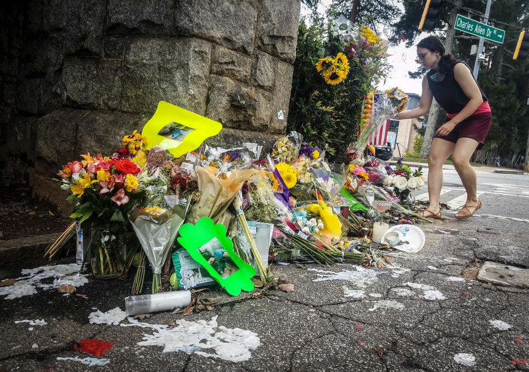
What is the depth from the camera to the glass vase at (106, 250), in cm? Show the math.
Edge pixels: (106, 228), (106, 279)
Physical size across the line of sight ≈ 27.5 cm
Size in the image = 279 - 228 = 51 px
Focal length ≈ 370 px
Depth = focal length × physical size / size in the image = 370 × 27.5 / 51 = 199.5 cm
